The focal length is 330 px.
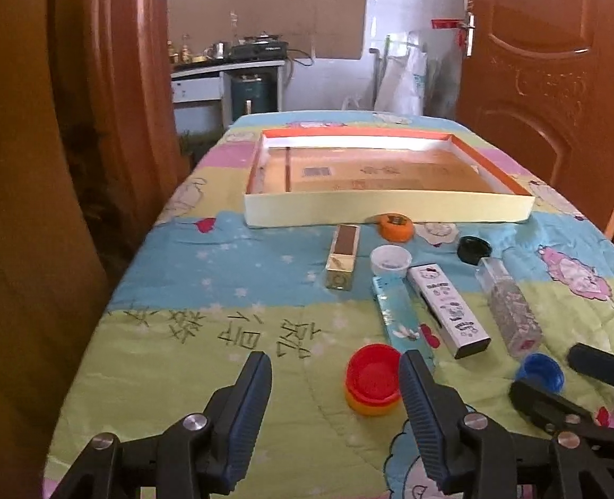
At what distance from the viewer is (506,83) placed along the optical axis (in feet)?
2.605

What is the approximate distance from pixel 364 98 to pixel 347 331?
2.254 m

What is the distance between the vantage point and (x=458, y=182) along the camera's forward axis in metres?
0.367

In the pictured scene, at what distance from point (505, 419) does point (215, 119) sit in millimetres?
2175

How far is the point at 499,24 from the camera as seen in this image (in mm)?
740

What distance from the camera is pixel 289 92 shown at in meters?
2.057

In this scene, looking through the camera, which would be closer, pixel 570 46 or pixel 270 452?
pixel 270 452

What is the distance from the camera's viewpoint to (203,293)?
0.729ft

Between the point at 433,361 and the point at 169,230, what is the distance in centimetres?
25.2

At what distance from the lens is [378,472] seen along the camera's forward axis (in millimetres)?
122

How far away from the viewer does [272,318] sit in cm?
20.4

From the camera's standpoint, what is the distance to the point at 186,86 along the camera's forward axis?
1.596 m

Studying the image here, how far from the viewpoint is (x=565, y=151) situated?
592mm

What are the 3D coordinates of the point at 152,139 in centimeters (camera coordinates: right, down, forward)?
(-17.2, -12.3, 31.7)

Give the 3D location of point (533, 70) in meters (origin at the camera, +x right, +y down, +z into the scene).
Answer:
(0.614, -0.525, 0.647)

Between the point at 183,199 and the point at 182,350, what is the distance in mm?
208

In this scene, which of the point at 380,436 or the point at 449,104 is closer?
the point at 380,436

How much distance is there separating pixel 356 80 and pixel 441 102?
683 mm

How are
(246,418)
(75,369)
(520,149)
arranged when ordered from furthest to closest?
1. (520,149)
2. (75,369)
3. (246,418)

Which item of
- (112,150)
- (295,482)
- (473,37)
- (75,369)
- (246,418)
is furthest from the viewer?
(473,37)

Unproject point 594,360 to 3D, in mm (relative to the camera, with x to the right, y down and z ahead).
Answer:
(180, 67, 136)

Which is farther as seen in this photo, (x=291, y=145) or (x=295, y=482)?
(x=291, y=145)

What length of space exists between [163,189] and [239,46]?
1.605 meters
